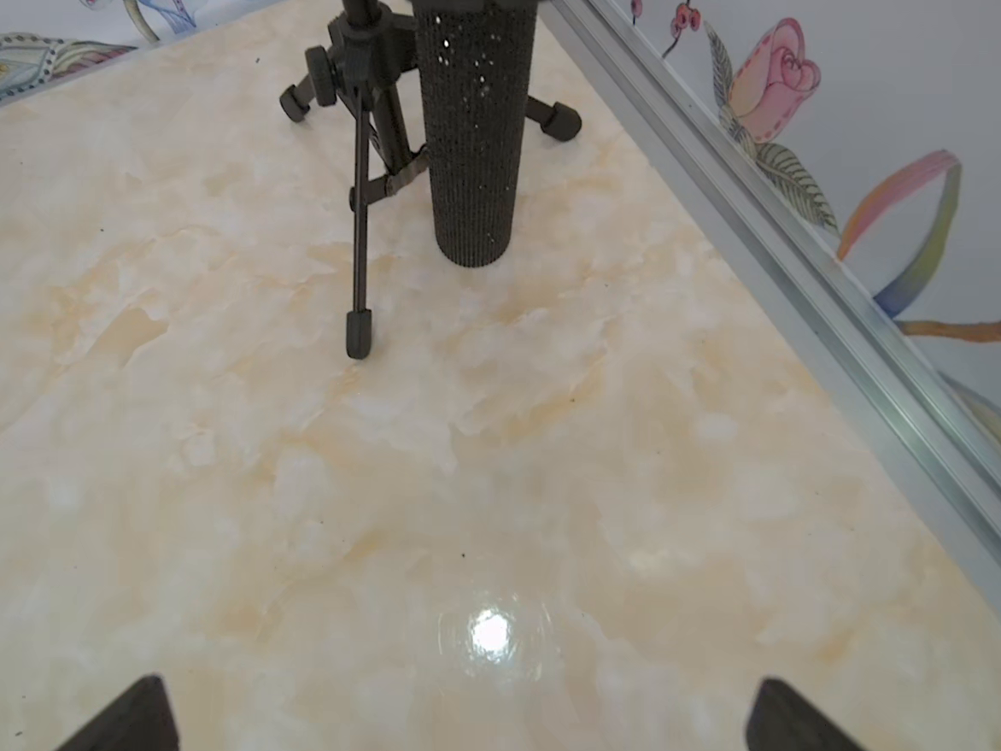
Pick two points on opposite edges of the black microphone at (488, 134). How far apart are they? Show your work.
Real size ≈ 3.8 cm
Edges: (425, 134), (523, 134)
Apparent size = 523 − 425 = 98 px
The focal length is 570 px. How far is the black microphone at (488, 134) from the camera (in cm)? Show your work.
Depth = focal length × real size ÷ apparent size = 570 × 3.8 ÷ 98 = 22.1 cm
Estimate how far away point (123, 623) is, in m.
0.242
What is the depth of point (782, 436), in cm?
25.0
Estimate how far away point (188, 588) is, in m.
0.246
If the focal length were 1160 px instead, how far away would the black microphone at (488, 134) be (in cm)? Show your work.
Depth = focal length × real size ÷ apparent size = 1160 × 3.8 ÷ 98 = 45.0 cm
